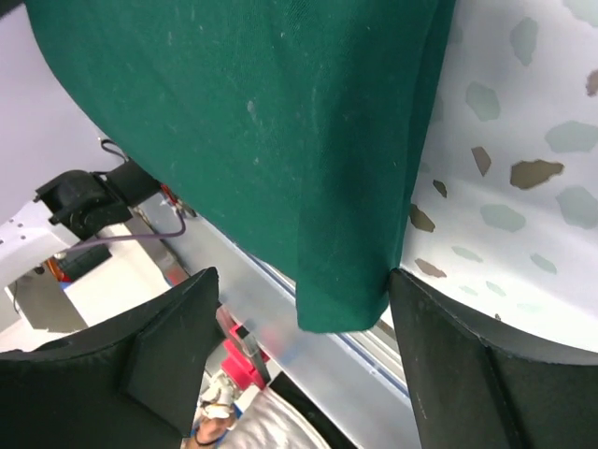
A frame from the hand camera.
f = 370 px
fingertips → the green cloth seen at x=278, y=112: 67 millimetres
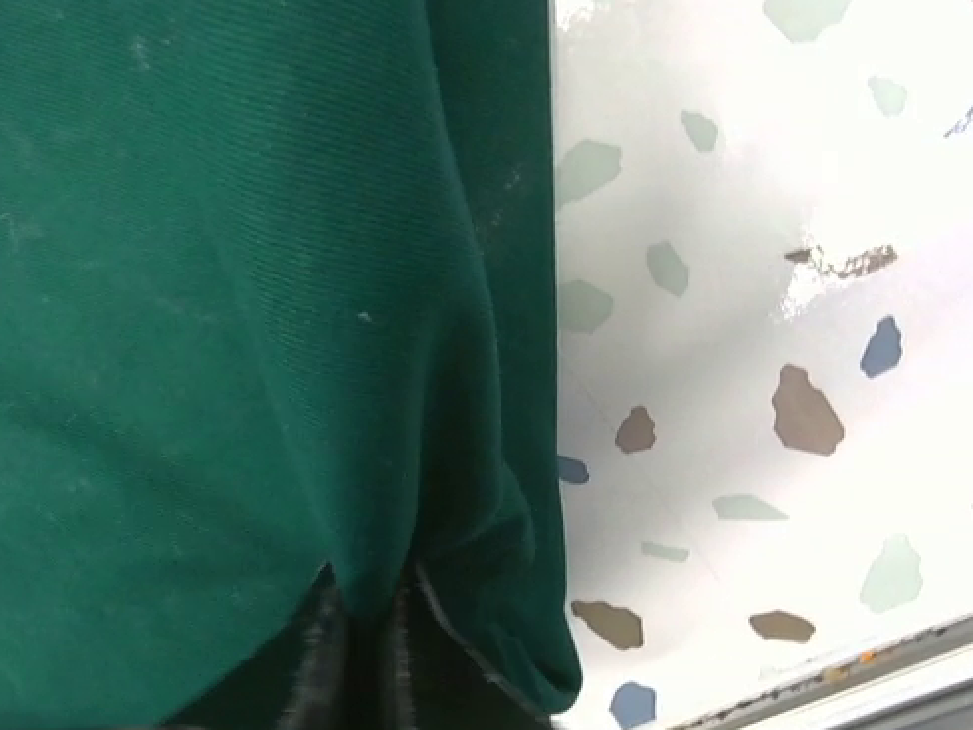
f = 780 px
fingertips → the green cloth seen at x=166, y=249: 76 millimetres
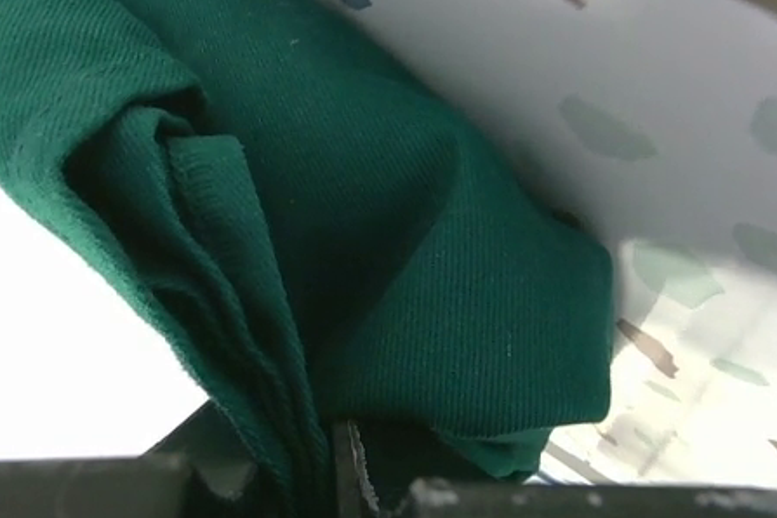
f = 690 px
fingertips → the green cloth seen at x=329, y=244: 40 millimetres
